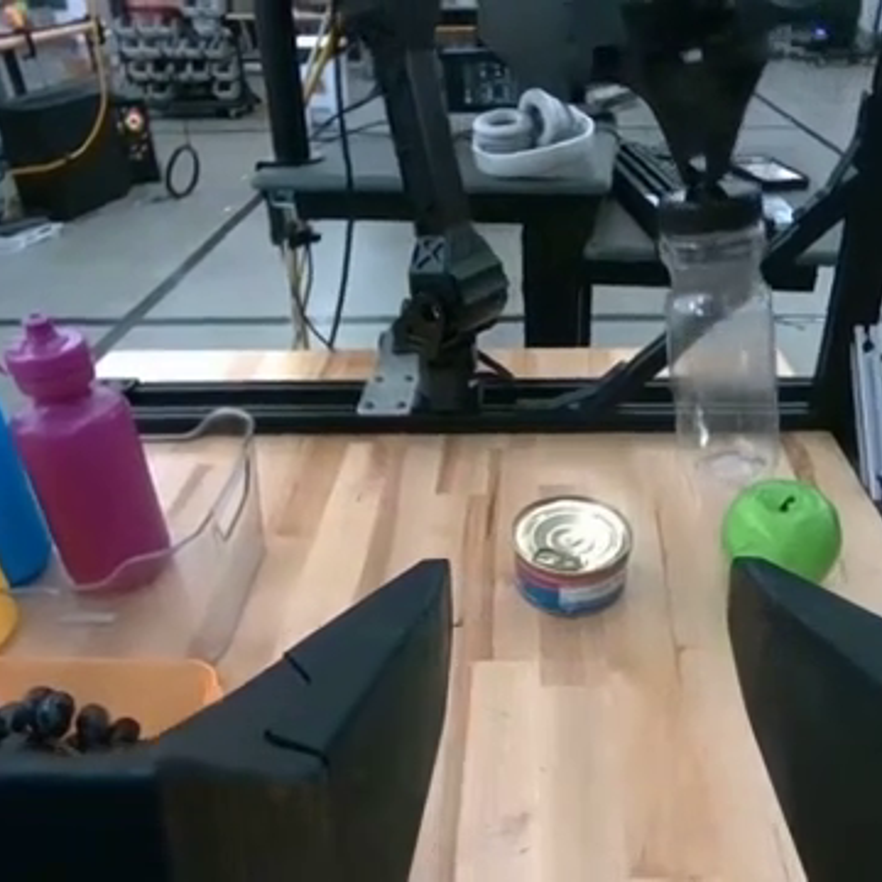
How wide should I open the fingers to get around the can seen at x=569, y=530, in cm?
7.6 cm.
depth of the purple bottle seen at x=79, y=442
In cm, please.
50.7 cm.
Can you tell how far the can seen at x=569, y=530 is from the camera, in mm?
560 mm.
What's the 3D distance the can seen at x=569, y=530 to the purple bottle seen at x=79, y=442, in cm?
32.8 cm.
